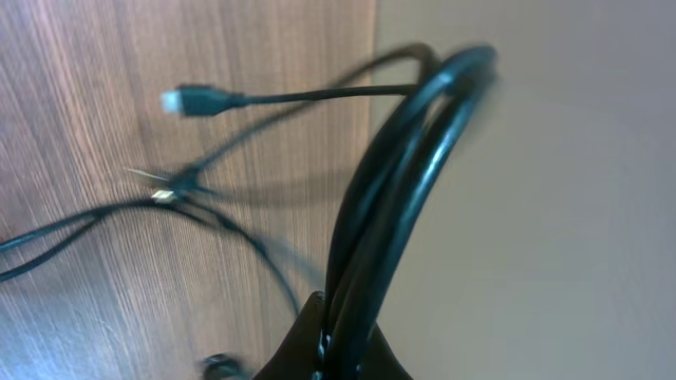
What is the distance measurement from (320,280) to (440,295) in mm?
197

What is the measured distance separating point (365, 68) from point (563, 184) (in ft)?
0.969

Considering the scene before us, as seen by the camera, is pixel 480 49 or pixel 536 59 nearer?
pixel 536 59

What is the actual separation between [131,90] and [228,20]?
110 millimetres

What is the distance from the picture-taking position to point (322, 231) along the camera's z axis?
521 mm

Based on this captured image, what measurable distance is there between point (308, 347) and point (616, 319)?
48.9 centimetres

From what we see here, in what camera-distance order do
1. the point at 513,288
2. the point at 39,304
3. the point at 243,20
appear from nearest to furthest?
the point at 39,304 → the point at 243,20 → the point at 513,288

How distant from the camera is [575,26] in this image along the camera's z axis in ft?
1.129

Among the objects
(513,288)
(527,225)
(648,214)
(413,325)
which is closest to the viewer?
(648,214)

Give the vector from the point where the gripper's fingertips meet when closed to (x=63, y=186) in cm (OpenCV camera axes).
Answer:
(-20.4, -3.7, 15.7)

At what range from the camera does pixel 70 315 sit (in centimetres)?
28.0

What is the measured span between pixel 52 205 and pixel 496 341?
56.5 cm

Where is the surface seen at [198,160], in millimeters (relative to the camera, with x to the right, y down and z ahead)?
(-136, -29, 331)

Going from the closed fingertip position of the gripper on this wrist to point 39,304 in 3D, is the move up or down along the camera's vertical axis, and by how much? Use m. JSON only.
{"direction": "down", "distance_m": 0.054}

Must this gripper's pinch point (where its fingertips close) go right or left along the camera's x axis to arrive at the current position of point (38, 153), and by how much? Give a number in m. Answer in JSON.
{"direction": "left", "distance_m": 0.208}

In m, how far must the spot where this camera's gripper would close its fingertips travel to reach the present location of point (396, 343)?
0.629

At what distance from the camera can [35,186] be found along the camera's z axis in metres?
0.240

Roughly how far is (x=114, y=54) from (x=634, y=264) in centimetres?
53.9

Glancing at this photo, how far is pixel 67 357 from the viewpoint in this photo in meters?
0.287

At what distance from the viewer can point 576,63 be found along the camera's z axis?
0.352m

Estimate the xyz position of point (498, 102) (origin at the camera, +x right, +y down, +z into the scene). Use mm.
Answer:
(193, -107, 413)

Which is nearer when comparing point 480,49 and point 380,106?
point 480,49

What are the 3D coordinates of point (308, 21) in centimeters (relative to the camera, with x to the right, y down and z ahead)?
(-3.4, -19.3, 38.8)

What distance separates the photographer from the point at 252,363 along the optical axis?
48.1 centimetres

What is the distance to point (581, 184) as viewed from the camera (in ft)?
1.253

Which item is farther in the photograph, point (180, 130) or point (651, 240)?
point (651, 240)

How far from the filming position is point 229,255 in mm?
394
